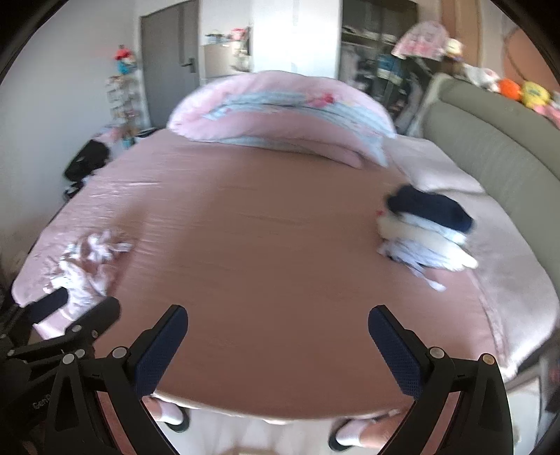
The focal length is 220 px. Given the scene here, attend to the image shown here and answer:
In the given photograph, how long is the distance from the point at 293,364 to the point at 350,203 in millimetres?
479

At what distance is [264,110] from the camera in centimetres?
75.6

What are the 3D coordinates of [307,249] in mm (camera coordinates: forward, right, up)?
(480, 64, -21)

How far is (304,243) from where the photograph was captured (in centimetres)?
49.4

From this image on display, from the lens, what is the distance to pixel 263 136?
831 mm

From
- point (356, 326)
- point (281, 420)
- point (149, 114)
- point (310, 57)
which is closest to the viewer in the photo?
point (281, 420)

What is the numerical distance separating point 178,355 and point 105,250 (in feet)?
1.025

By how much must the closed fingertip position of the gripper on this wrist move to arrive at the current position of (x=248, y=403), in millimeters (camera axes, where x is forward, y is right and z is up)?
(119, -46, -206)

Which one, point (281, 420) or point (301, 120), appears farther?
point (301, 120)

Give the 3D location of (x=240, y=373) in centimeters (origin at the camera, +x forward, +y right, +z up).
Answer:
(28.2, -5.9, -20.6)

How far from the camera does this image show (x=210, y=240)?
492mm

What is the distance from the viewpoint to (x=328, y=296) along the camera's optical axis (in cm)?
38.7

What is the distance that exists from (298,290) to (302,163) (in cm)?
55.0

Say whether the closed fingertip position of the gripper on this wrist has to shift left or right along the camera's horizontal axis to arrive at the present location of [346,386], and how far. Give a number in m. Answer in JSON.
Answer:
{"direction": "right", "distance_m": 0.106}

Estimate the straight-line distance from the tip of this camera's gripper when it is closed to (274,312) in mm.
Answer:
251

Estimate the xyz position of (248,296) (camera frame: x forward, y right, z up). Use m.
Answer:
(0.385, -0.055, -0.106)

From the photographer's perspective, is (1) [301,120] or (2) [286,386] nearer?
(2) [286,386]

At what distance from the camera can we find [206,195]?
626 millimetres

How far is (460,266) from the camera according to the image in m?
0.386

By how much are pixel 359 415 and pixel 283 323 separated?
0.210m

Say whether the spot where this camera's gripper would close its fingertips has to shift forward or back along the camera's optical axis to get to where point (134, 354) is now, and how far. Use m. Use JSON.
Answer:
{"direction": "back", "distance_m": 0.066}

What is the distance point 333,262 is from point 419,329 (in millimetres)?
239

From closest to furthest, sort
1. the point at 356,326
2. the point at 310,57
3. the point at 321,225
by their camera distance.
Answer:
the point at 356,326
the point at 321,225
the point at 310,57

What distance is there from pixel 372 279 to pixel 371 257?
0.209ft

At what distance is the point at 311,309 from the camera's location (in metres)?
0.368

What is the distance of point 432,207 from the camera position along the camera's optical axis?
14.70 inches

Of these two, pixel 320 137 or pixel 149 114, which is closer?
pixel 320 137
